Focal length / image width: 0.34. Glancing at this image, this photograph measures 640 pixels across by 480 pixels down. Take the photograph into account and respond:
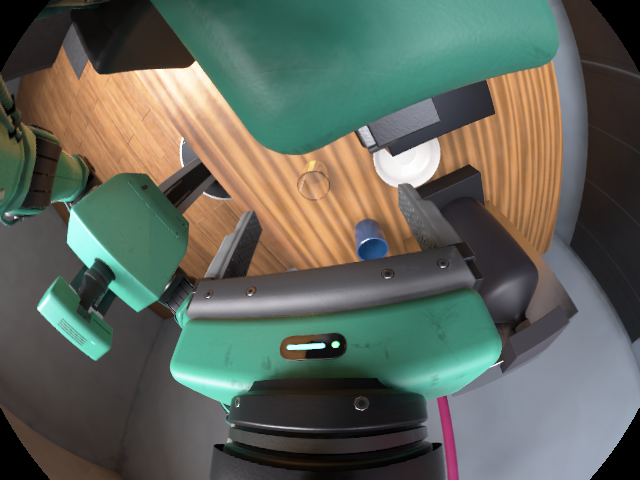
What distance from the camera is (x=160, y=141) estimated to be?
124.1 centimetres

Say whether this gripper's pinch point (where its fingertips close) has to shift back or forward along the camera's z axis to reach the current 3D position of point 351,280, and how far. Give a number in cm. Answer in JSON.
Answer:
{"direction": "back", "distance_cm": 9.0}

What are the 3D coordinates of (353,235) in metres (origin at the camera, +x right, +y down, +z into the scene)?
(0.101, -0.014, 0.650)

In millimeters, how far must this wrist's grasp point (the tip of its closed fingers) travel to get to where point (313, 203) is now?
430

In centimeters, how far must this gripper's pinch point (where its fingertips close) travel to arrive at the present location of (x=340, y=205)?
43.4

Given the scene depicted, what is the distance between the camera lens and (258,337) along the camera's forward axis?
0.199 feet

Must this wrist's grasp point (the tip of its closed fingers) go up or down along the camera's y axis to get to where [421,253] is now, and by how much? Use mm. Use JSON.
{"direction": "down", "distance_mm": 30}

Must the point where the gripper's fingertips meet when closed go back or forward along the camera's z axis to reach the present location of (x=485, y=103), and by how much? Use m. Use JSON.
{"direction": "forward", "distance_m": 0.052}

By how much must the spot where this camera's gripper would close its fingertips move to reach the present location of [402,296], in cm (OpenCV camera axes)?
(2.1, 4.2, -10.0)

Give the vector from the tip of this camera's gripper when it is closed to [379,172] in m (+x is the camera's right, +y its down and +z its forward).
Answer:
(0.135, -0.133, 0.317)

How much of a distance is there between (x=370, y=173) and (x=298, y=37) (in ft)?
1.810

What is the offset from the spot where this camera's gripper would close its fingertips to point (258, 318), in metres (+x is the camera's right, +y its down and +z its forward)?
(-0.025, 0.051, -0.095)

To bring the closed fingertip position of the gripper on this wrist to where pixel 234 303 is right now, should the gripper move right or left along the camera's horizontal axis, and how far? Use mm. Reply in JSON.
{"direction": "left", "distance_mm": 37}

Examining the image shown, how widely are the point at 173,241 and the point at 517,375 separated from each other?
1386mm

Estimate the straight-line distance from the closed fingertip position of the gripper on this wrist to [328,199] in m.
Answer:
0.423

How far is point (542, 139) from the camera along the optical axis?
0.386m

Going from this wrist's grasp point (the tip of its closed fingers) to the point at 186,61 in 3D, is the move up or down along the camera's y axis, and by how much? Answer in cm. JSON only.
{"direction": "up", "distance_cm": 2.5}

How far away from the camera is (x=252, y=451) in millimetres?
31

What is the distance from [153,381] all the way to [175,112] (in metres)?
3.217

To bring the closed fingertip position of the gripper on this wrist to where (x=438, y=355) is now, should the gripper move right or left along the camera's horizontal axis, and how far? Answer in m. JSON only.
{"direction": "right", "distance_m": 0.025}
